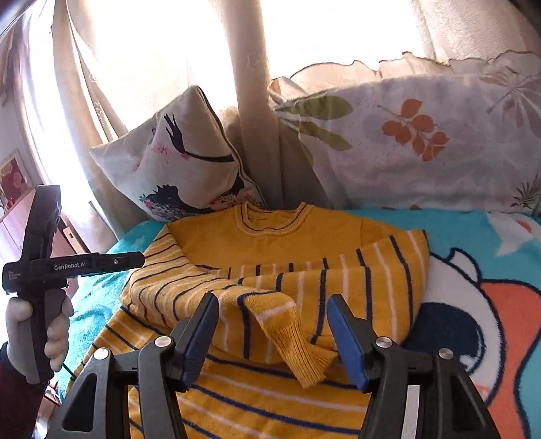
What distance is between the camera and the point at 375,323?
15.0 centimetres

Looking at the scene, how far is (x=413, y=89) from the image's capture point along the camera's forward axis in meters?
0.188

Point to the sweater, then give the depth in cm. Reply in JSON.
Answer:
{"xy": [276, 250], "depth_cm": 30.6}

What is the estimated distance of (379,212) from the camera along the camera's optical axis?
0.313 meters

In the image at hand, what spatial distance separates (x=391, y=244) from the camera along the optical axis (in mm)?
222

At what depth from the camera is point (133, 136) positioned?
335 millimetres

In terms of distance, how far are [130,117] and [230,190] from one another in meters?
0.341

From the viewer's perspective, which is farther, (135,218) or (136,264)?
(135,218)

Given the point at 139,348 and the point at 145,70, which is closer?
the point at 139,348

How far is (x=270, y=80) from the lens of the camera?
0.289m

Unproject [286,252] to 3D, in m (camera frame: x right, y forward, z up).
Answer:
(0.022, 0.297, -0.044)

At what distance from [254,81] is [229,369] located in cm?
37.2

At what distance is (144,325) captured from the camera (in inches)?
10.13

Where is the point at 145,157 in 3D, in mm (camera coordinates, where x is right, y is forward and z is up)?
(-221, 344, 114)

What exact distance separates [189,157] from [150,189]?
0.422ft

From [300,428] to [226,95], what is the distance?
450mm

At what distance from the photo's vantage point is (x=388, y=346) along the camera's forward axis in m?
0.065

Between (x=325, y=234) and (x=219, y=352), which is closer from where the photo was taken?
(x=219, y=352)
